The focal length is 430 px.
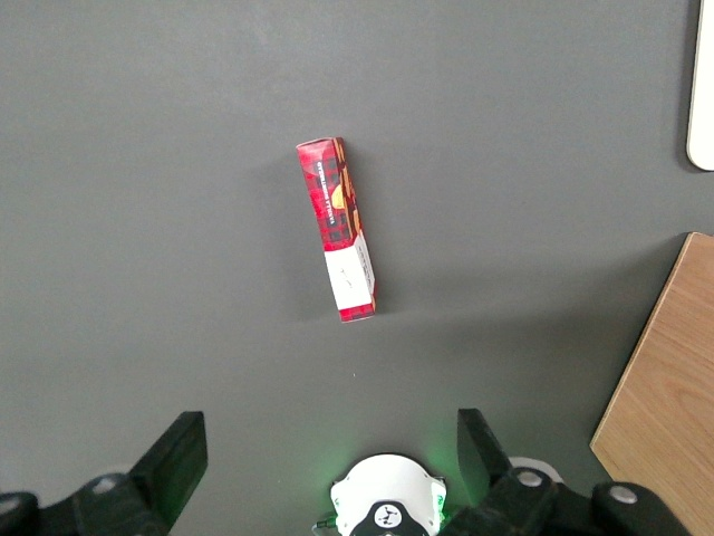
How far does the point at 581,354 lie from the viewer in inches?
24.93

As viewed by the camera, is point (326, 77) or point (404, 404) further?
point (404, 404)

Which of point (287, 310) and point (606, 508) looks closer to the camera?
point (606, 508)

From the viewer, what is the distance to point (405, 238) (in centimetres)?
59.4

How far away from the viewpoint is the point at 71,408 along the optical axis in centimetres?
69.8

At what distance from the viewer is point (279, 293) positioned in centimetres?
62.5

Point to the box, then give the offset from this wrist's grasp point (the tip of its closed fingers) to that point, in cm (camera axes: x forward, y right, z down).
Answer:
(337, 229), offset (32.5, -1.3, -10.2)

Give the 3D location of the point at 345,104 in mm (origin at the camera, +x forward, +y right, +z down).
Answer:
(545, -19, -214)

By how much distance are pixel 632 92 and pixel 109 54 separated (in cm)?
64.9

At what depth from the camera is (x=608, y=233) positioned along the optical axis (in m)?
0.579

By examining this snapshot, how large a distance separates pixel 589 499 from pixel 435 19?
0.545 meters

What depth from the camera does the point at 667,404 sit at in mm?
531

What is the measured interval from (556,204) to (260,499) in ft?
2.180

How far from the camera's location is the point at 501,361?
0.642 meters

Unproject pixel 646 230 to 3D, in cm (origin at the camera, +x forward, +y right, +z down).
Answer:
(57.6, 38.4, -5.8)

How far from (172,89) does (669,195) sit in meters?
0.657

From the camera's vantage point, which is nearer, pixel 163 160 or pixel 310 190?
pixel 310 190

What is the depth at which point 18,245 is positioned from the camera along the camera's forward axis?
618 mm
